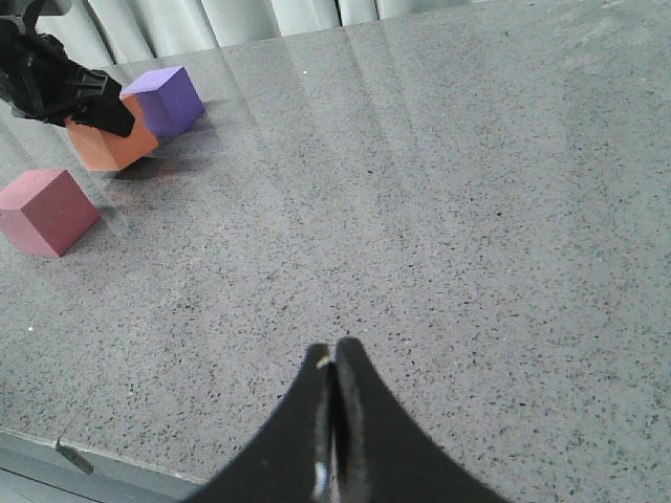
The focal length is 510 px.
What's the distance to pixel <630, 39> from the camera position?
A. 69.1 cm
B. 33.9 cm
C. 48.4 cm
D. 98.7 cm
C
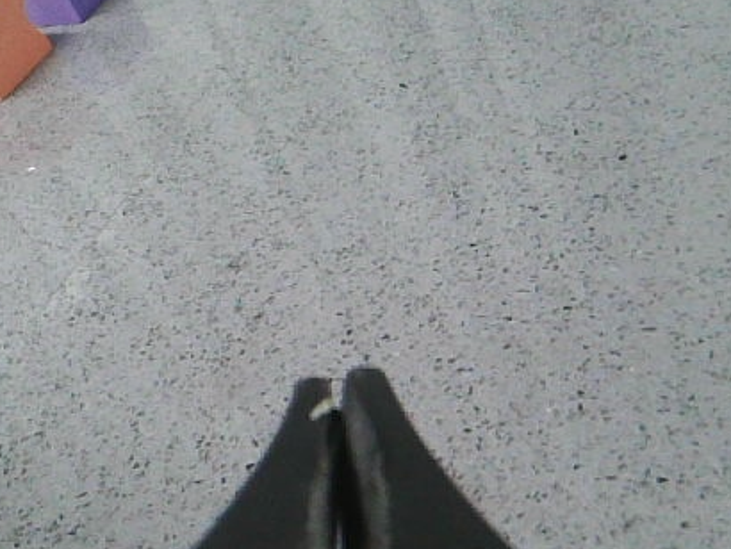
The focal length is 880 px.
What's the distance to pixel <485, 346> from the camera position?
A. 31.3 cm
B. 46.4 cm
A
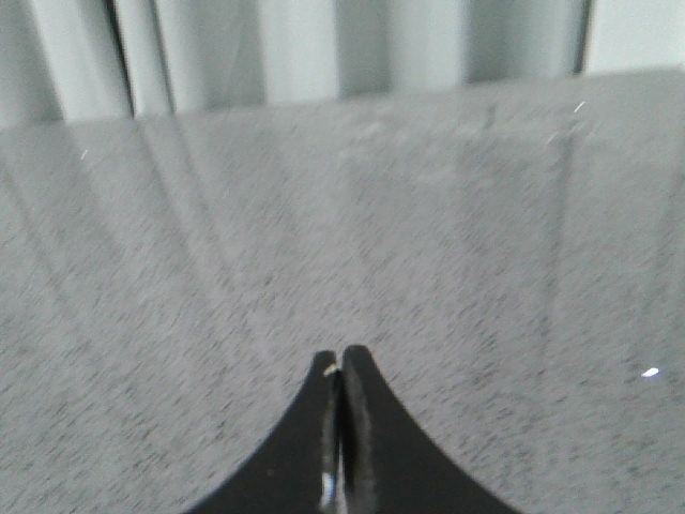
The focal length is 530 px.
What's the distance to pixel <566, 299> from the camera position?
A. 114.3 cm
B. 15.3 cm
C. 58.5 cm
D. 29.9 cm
D
